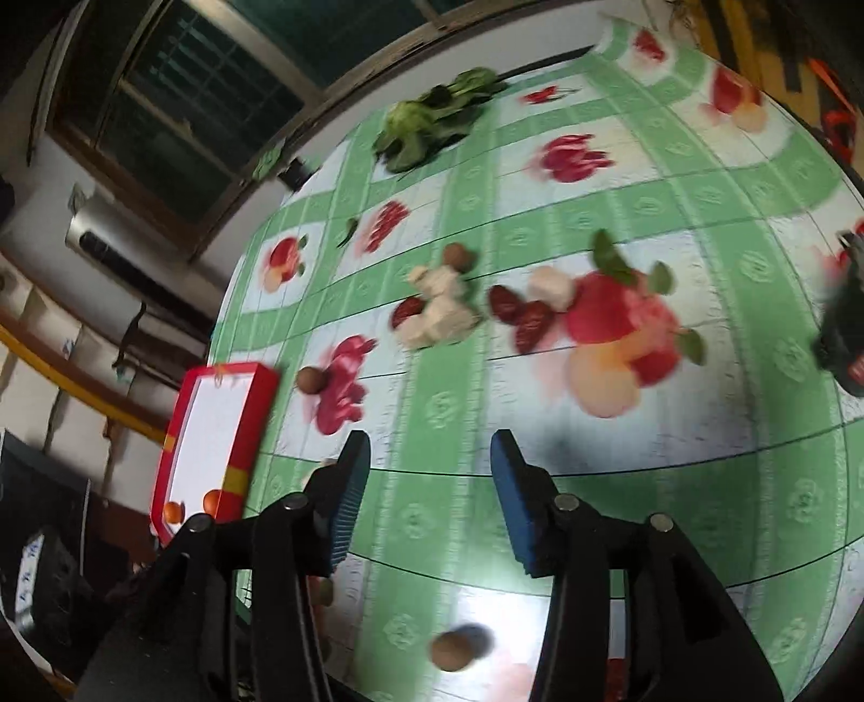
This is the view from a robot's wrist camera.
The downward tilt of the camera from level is 45 degrees.
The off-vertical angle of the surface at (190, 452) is 85 degrees.
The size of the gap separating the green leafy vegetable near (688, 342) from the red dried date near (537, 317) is 3in.
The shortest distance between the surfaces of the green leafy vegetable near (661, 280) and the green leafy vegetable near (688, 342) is 1in.
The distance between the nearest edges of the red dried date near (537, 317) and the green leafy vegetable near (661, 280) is 2in.
